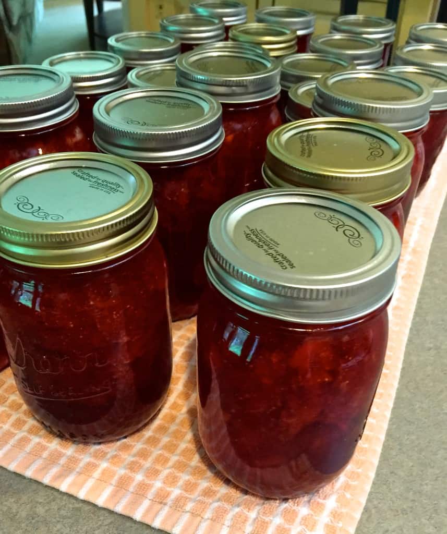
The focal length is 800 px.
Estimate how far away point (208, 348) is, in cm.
33.7
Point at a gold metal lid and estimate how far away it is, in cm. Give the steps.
Pixel: (340, 158)
Opposite edges: (267, 150), (410, 165)
Span in pixels = sqrt((410 - 267)^2 + (165 - 150)^2) = 144 px
Physical span ≈ 6.8 cm
Distance from the camera = focal length * physical span / span in pixels = 800 * 6.8 / 144 = 37.8 cm
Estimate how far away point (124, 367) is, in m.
0.364
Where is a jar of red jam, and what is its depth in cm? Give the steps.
Pixel: (291, 336)
Opposite edges: (267, 496), (312, 191)
Span in pixels = sqrt((312 - 267)^2 + (496 - 191)^2) = 308 px
Physical span ≈ 12.5 cm
Distance from the camera = focal length * physical span / span in pixels = 800 * 12.5 / 308 = 32.5 cm
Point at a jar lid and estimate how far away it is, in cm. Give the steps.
Pixel: (302, 255)
Opposite edges: (207, 244), (397, 266)
Span in pixels = sqrt((397 - 207)^2 + (266 - 244)^2) = 191 px
Physical span ≈ 7.5 cm
Distance from the camera = focal length * physical span / span in pixels = 800 * 7.5 / 191 = 31.4 cm
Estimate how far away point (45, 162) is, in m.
0.371
